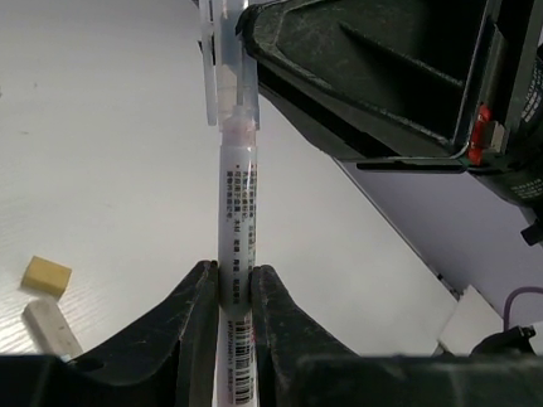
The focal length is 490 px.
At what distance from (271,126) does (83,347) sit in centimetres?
47.7

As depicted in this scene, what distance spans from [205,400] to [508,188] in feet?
0.660

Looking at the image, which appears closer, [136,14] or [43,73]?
[43,73]

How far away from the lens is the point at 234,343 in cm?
15.1

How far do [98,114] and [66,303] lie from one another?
0.805 feet

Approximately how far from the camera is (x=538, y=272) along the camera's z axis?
756mm

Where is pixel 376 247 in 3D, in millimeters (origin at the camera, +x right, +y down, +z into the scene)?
(151, 65, 722)

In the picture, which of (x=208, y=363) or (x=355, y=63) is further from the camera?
(x=355, y=63)

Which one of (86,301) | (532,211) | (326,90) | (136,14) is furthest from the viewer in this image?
(136,14)

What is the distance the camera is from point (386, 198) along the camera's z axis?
854 mm

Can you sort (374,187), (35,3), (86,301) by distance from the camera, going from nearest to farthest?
(86,301) → (35,3) → (374,187)

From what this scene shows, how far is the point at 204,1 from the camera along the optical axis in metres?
0.138

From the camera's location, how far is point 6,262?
1.234ft

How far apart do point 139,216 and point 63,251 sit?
0.304 ft

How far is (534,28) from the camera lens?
0.180 meters

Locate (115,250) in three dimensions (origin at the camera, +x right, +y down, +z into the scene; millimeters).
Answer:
(-143, 43, 445)

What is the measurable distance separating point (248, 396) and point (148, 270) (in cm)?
31.8

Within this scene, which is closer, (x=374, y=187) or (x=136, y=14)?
(x=136, y=14)

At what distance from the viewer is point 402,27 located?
16.5 centimetres

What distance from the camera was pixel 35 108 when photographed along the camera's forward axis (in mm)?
499

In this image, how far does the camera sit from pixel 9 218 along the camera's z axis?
402 mm

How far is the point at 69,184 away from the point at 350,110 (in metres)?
0.378

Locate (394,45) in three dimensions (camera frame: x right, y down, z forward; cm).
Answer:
(4.0, -5.1, 16.3)
